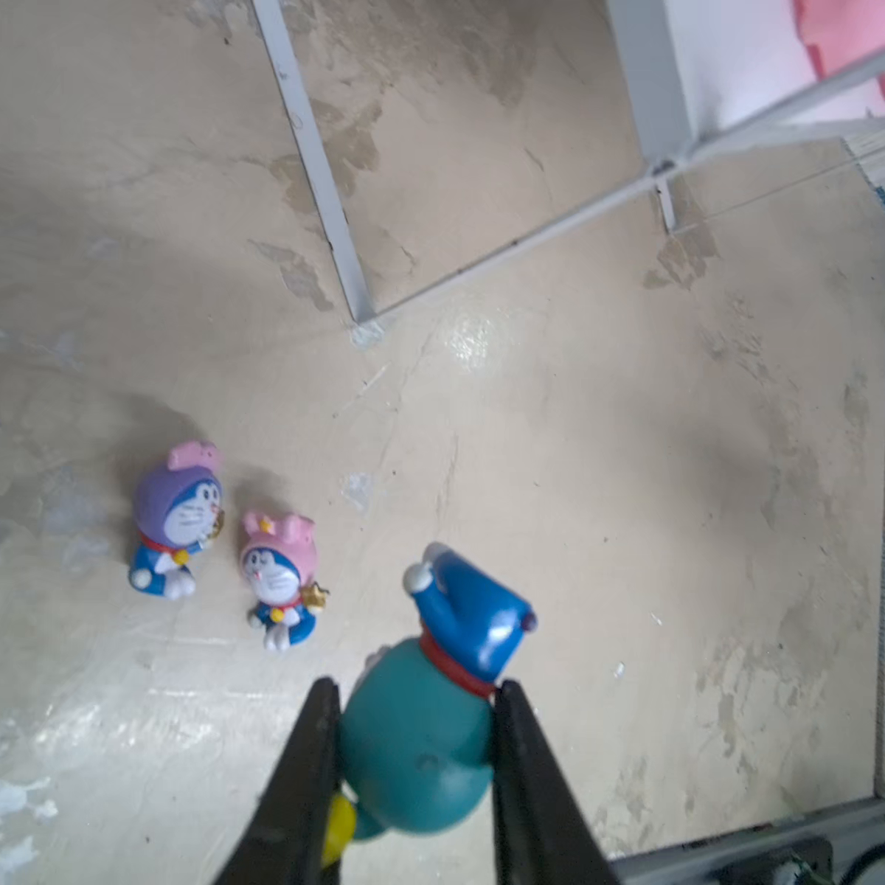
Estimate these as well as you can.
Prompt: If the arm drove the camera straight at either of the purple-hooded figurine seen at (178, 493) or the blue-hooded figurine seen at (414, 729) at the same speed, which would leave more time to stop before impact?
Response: the purple-hooded figurine

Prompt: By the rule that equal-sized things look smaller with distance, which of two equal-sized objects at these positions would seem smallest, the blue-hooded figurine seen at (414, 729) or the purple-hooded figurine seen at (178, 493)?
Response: the purple-hooded figurine

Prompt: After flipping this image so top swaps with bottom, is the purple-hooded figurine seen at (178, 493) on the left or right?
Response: left

